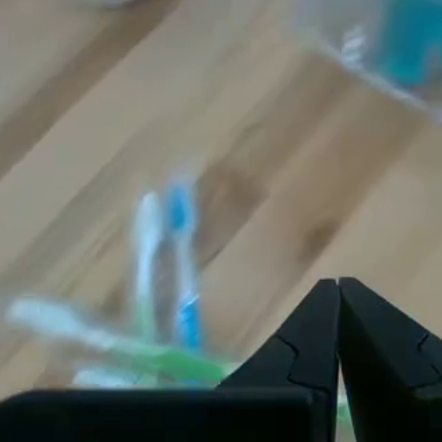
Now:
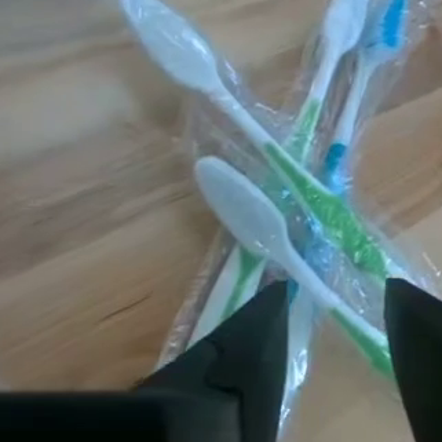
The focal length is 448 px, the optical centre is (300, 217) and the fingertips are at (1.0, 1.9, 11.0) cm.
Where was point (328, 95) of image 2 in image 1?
[155, 281]
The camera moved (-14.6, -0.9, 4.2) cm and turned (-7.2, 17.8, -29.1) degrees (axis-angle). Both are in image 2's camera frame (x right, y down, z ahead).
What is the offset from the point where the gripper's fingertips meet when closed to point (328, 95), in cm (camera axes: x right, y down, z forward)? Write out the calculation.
Match in image 1: (155, 281)
Lens distortion: small
Corrected for the turn = (155, 281) rotated by (7.2, -17.8, 29.1) degrees = (-17, 101)
Shift in x = -17 - 328 = -345 px
Pixels from centre = -17 - 300 = -317 px
Depth = (focal length * move right - pixels from centre * move ahead) / shift = (448 * (-14.6) - (-317) * 4.2) / (-345) = (-6540.8 - (-1331.4)) / (-345) = -5209.4 / (-345) = 15.1 cm
Right of the camera = (x - centre x) * depth / focal length = (328 - 300) * 15.1 / 448 = 0.9 cm
Down from the camera = (y - centre y) * depth / focal length = (95 - 217) * 15.1 / 448 = -4.1 cm
Offset = (right, down, depth) - fingertips = (0.9, -4.1, 15.1) - (1.0, 1.9, 11.0) = (-0.1, -6.0, 4.1) cm
Is that point where the fingertips would close? no
